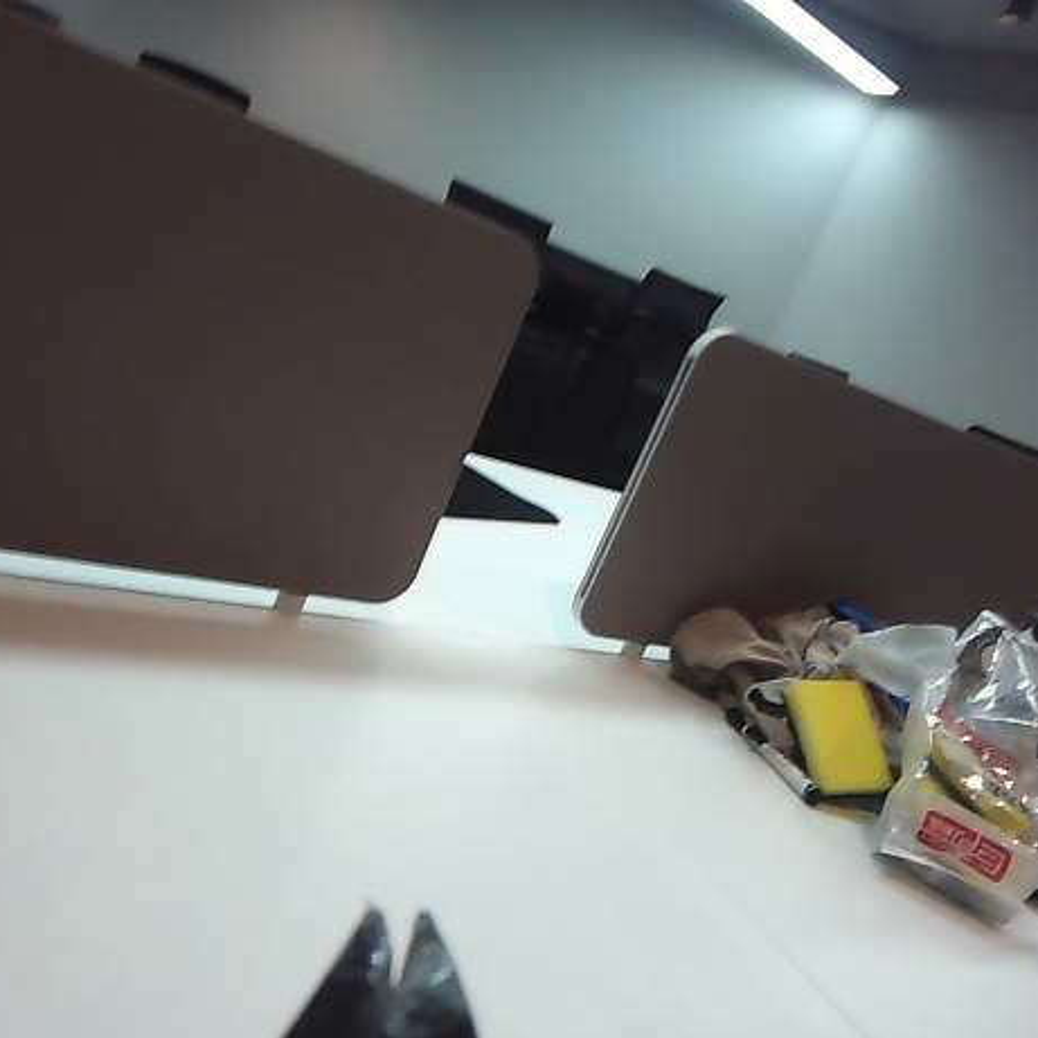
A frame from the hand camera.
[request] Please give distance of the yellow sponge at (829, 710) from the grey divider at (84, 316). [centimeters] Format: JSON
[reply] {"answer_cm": 70.3}
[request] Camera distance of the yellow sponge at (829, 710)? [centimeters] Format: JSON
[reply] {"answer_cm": 94.1}
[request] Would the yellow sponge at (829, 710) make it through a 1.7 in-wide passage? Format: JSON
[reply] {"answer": false}
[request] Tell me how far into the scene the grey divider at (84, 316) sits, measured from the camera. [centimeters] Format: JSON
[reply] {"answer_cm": 65.4}
